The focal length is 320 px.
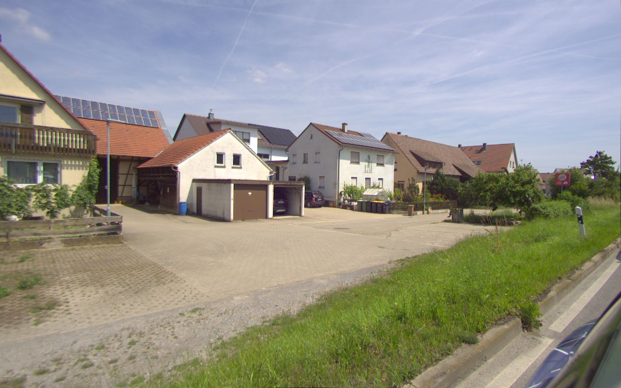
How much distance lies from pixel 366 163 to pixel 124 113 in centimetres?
2770

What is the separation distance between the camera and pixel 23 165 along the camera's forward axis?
15.3 m

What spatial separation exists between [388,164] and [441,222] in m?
19.6

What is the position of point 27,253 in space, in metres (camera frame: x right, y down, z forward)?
(-8.03, 1.75, 9.25)

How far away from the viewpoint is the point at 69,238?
10.4 m

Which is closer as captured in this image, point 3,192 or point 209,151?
point 3,192

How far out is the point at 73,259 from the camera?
8.60 m

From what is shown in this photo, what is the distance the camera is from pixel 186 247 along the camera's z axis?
10.5 m

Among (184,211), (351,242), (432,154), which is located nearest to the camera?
(351,242)

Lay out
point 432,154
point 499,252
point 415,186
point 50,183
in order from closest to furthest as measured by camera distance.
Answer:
1. point 499,252
2. point 50,183
3. point 415,186
4. point 432,154

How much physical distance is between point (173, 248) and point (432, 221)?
17.6 metres

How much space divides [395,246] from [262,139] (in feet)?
112

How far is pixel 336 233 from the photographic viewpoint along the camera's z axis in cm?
1501

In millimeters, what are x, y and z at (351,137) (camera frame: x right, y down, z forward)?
(5244, -5913, 37544)

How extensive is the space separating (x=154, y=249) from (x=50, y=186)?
381 inches

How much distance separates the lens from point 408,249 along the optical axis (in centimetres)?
1106

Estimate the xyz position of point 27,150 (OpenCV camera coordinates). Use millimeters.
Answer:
(-12982, -1786, 14947)

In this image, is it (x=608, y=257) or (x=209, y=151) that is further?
(x=209, y=151)

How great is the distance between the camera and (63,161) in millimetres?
15995

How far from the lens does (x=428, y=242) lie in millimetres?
12859

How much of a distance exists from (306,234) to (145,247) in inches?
260

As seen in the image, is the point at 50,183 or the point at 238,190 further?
the point at 238,190

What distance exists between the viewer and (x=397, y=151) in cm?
4061
